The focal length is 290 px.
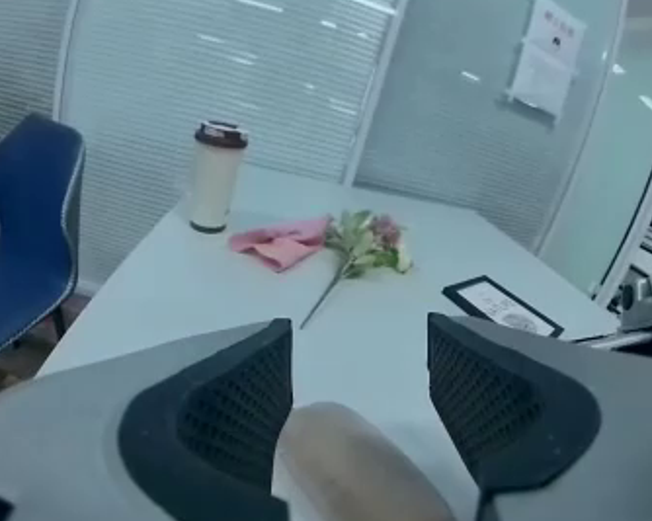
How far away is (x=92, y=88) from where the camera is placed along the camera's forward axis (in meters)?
0.72

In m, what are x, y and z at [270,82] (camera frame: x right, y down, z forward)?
(-0.183, -0.535, 0.788)

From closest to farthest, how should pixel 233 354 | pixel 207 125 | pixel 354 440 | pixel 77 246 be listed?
pixel 233 354 → pixel 354 440 → pixel 207 125 → pixel 77 246

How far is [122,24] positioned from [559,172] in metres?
1.85

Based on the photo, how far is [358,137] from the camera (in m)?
0.90

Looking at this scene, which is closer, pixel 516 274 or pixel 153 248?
pixel 153 248

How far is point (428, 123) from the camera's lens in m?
0.92

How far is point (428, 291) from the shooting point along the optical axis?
1.736 ft

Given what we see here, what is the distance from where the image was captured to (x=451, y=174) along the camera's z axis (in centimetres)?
103.6

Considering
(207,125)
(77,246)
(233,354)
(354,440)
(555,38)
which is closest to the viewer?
(233,354)

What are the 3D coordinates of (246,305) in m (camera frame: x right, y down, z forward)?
(-0.103, 0.061, 0.395)

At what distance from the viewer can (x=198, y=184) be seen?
462 mm

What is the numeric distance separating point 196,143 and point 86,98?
742mm

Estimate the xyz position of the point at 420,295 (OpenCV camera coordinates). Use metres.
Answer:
(0.164, 0.066, 0.515)

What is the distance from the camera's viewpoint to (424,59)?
0.79m

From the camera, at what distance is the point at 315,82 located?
2.633 ft

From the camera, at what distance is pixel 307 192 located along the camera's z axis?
829 millimetres

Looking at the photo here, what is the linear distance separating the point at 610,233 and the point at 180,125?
2318 mm

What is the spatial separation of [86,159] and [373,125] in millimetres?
1020

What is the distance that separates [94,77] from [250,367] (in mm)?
1134

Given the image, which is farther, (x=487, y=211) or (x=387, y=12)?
(x=487, y=211)

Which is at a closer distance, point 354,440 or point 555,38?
point 354,440

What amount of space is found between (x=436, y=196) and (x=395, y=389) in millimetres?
908
